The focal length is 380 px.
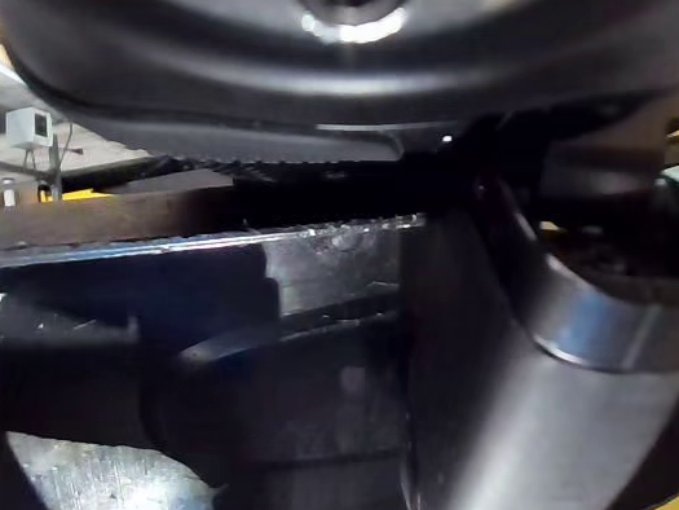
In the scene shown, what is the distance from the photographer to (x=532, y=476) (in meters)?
0.06

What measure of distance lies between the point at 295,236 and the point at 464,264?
40 mm

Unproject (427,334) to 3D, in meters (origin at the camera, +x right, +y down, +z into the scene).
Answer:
(0.020, 0.018, 0.089)

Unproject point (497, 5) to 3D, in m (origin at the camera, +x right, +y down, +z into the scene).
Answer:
(0.017, -0.027, 0.042)

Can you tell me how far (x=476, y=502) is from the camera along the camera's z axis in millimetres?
73

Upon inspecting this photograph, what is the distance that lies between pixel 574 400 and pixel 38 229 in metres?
0.12

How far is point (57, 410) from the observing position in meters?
0.13

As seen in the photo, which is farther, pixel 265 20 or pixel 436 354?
pixel 436 354

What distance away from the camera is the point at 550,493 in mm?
63

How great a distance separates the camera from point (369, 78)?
4.8cm

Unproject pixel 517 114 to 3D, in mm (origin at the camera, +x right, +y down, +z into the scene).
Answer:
(26, -20, 56)

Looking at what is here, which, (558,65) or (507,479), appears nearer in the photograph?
(558,65)

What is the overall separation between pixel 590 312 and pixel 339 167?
56mm

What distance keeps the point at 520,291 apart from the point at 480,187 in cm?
2.1

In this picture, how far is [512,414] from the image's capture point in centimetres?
6.1

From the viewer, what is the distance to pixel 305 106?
0.166 feet

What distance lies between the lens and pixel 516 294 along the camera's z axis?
2.05 inches

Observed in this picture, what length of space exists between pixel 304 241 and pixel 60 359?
83 millimetres

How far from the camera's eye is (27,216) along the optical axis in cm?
10.1

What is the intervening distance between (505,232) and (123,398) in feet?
0.37
